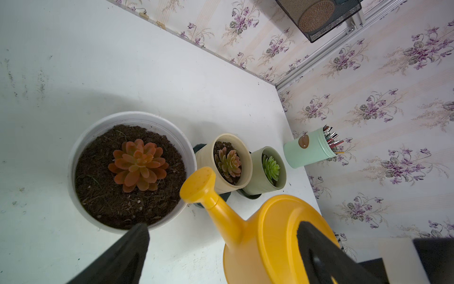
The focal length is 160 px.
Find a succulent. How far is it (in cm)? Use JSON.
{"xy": [139, 166], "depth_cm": 18.0}
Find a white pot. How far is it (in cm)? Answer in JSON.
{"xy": [147, 120], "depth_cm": 21.6}
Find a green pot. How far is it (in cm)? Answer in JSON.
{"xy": [259, 185], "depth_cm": 37.2}
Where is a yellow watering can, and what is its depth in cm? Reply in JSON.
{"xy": [262, 255], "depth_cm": 13.9}
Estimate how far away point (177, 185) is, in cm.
21.4
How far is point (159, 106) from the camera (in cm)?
35.9
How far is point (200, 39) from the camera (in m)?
0.569
